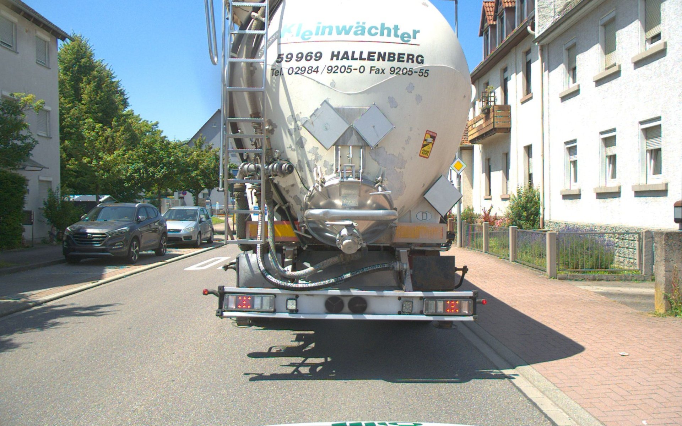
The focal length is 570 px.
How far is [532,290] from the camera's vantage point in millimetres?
10121

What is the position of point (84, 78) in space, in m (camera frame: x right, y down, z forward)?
(-19.44, -9.25, 42.45)

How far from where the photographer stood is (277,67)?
5281 millimetres

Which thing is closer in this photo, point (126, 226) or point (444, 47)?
point (444, 47)

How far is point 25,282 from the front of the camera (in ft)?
39.9

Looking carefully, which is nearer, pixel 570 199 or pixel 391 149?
pixel 391 149

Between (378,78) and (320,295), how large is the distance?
1.93 meters

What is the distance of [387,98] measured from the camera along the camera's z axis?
515 cm

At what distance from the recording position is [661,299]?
774 cm

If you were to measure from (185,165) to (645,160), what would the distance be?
20213mm

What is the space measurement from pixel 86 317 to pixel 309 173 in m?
4.95

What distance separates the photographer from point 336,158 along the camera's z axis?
17.0 feet

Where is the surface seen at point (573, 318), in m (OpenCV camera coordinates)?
(3.01, 1.39, 7.63)

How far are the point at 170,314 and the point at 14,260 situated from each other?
9.78 m

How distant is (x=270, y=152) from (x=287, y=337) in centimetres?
161

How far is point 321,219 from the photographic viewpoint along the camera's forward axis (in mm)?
5026

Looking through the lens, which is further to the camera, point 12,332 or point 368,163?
point 12,332

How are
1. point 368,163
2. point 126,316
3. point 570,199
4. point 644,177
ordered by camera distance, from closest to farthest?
point 368,163
point 126,316
point 644,177
point 570,199

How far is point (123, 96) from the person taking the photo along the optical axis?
159 ft

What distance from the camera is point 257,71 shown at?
5325 mm

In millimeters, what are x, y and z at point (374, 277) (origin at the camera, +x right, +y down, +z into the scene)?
(279, 643, 5715)

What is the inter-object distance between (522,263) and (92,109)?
122ft

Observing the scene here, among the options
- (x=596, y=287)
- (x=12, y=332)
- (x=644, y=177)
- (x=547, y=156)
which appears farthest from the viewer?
(x=547, y=156)
